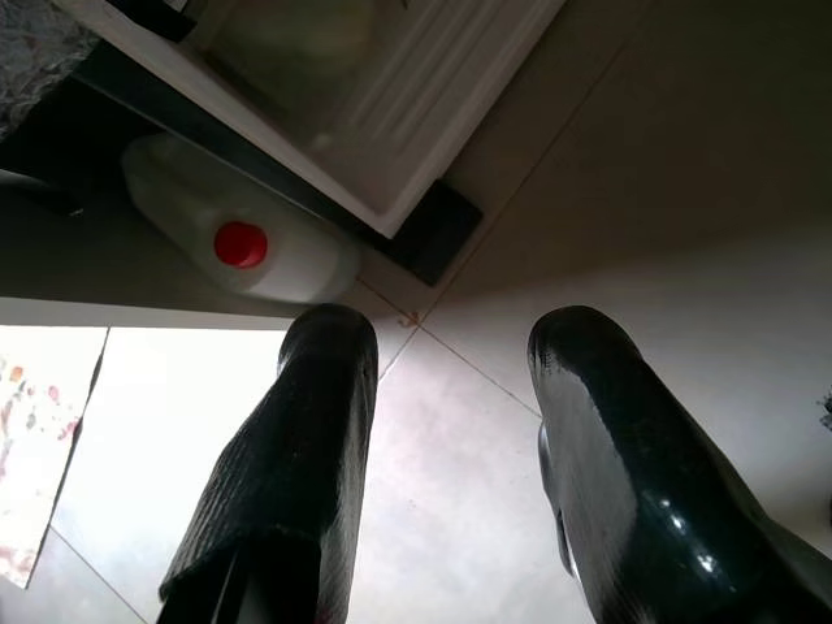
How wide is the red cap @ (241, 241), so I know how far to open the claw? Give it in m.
0.044m
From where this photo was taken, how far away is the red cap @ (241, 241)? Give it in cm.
45.3cm
